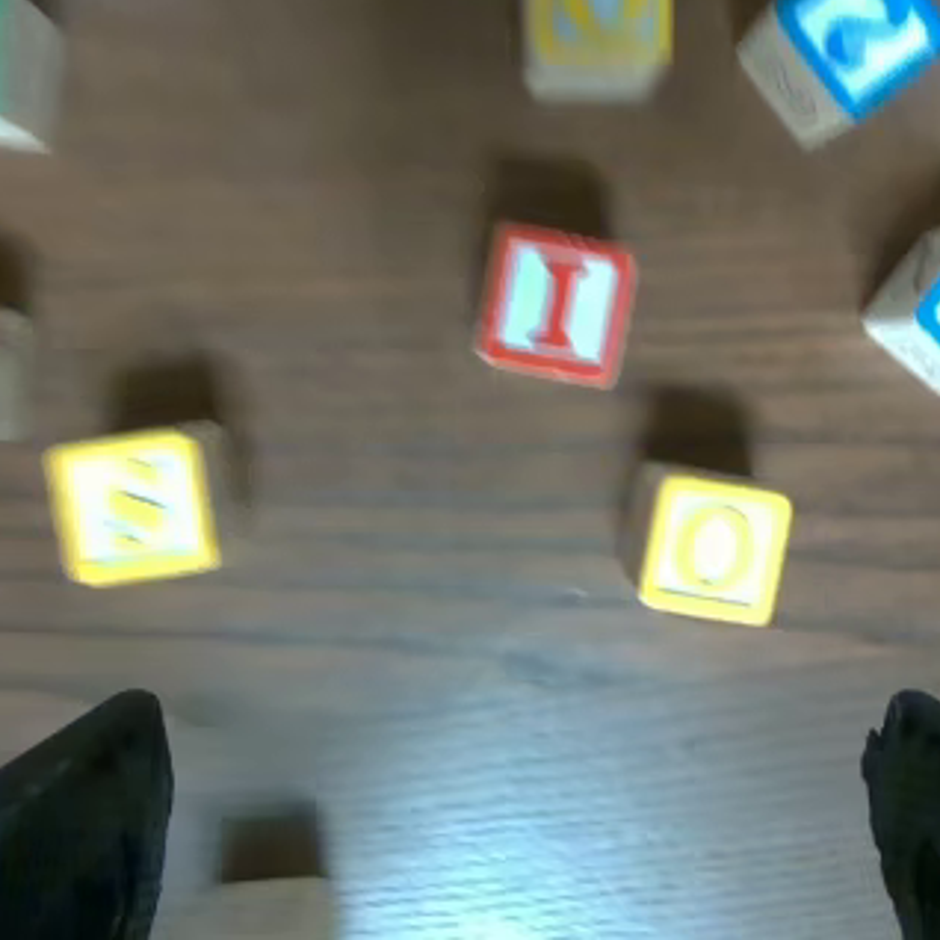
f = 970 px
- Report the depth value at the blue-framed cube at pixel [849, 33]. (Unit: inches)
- 8.2 in
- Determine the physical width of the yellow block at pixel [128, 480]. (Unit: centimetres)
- 3.3 cm
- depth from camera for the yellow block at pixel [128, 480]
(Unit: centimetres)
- 20.5 cm
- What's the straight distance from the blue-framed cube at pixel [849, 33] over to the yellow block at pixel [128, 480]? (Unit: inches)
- 7.2 in
